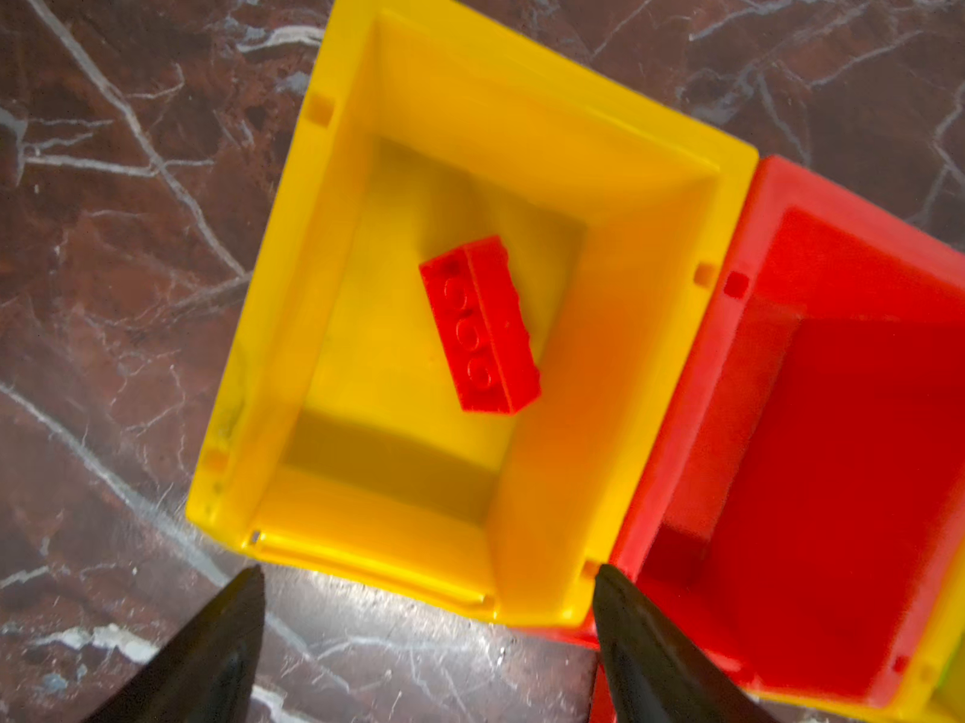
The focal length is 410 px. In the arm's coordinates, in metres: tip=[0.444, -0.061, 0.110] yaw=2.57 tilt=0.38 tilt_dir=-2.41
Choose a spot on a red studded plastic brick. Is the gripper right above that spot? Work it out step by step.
Red studded plastic brick: pixel (468, 282)
Spot straight below the gripper: (401, 450)
Gap right in the image ~ 0.025 m
Gap up in the image ~ 0.072 m
Image right, in the arm's axes = (cos(yaw), sin(yaw)) = (cos(2.57), sin(2.57)) = (-0.841, 0.541)
Image up, in the arm's axes = (-sin(yaw), cos(yaw)) = (-0.541, -0.841)
Move = gap right * image right + gap up * image up = 0.025 * (-0.841, 0.541) + 0.072 * (-0.541, -0.841) = (-0.060, -0.047) m
Target = tip + move = (0.444, -0.061) + (-0.060, -0.047) = (0.384, -0.108) m
Distance to move = sqrt((-0.060)**2 + (-0.047)**2) = 0.076 m
Lined up (within 0.02 m)? 0.076 >= 0.02, so no
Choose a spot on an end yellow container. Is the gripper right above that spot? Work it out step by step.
End yellow container: pixel (459, 137)
Spot straight below the gripper: (401, 450)
Gap right in the image ~ 0.020 m
Gap up in the image ~ 0.120 m
Image right, in the arm's axes = (cos(yaw), sin(yaw)) = (cos(2.57), sin(2.57)) = (-0.841, 0.541)
Image up, in the arm's axes = (-sin(yaw), cos(yaw)) = (-0.541, -0.841)
Move = gap right * image right + gap up * image up = 0.020 * (-0.841, 0.541) + 0.120 * (-0.541, -0.841) = (-0.082, -0.090) m
Target = tip + move = (0.444, -0.061) + (-0.082, -0.090) = (0.362, -0.151) m
Distance to move = sqrt((-0.082)**2 + (-0.090)**2) = 0.122 m
Lined up (within 0.02 m)? 0.122 >= 0.02, so no
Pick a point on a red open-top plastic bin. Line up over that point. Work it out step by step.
Red open-top plastic bin: pixel (834, 443)
Spot straight below the gripper: (401, 450)
Gap right in the image ~ 0.190 m
Gap up in the image ~ 0.007 m
Image right, in the arm's axes = (cos(yaw), sin(yaw)) = (cos(2.57), sin(2.57)) = (-0.841, 0.541)
Image up, in the arm's axes = (-sin(yaw), cos(yaw)) = (-0.541, -0.841)
Move = gap right * image right + gap up * image up = 0.190 * (-0.841, 0.541) + 0.007 * (-0.541, -0.841) = (-0.164, 0.097) m
Target = tip + move = (0.444, -0.061) + (-0.164, 0.097) = (0.280, 0.036) m
Distance to move = sqrt((-0.164)**2 + 0.097**2) = 0.191 m
Already lined up (within 0.02 m)? 0.191 >= 0.02, so no
